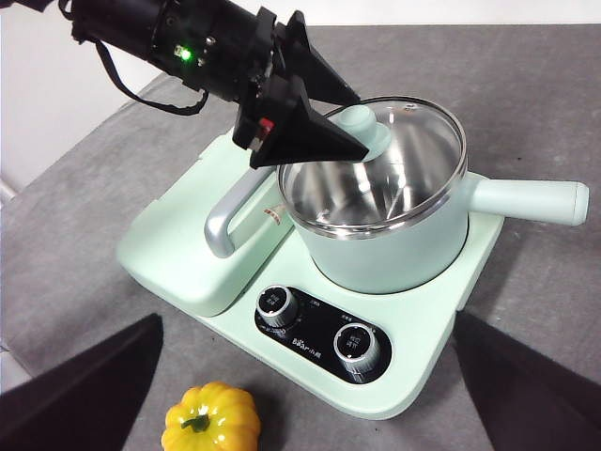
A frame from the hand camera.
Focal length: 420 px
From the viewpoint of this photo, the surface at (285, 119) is 11.2 in away.
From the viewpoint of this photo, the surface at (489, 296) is 15.5 in away.
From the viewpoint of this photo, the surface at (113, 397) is 3.8 in away.
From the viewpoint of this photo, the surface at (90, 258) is 24.0 in away.
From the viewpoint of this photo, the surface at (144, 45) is 10.9 in away.
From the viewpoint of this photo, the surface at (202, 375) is 17.1 in away.
